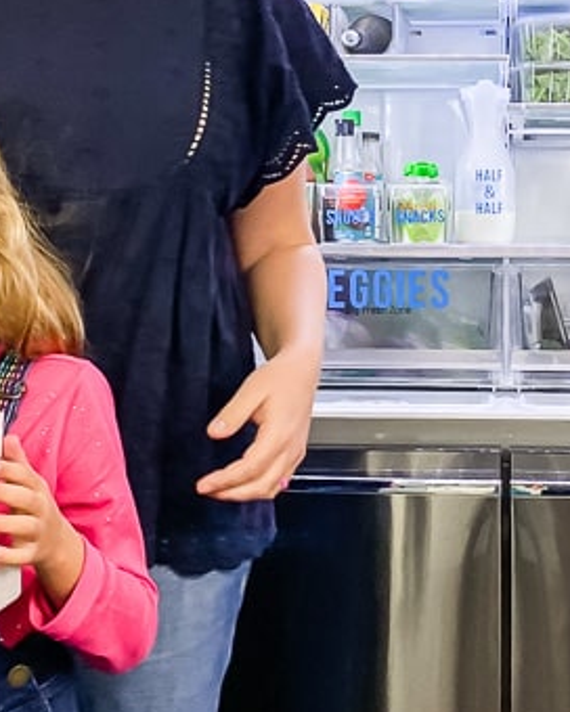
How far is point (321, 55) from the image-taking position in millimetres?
1471

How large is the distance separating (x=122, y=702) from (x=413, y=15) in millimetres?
1213

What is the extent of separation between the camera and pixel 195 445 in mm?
1403

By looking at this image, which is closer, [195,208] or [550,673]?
[195,208]

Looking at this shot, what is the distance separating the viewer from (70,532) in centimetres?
105

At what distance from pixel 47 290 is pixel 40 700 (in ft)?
1.04

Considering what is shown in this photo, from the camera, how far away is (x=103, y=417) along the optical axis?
1186mm

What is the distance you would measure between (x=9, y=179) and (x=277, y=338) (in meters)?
0.31

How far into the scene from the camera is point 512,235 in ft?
7.34

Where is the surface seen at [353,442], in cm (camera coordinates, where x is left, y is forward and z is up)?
(-9, 197, -11)

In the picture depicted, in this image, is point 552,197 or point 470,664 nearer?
point 470,664

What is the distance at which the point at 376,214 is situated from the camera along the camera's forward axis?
2177 mm

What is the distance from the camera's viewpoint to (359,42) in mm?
2163

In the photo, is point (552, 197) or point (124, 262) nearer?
point (124, 262)

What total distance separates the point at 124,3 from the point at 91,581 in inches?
21.8

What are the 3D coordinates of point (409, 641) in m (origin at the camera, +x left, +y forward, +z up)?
(-0.16, 1.97, -0.37)

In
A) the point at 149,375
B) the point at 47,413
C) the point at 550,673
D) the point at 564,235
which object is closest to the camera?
the point at 47,413

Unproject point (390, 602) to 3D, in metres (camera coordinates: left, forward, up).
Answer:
(-0.14, 1.96, -0.32)

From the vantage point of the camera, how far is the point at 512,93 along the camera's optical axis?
7.05ft

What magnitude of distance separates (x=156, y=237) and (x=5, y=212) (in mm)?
186

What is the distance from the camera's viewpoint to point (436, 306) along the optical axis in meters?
2.19

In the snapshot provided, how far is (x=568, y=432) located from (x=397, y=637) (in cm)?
35

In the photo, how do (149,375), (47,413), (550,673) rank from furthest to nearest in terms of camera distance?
(550,673) > (149,375) > (47,413)
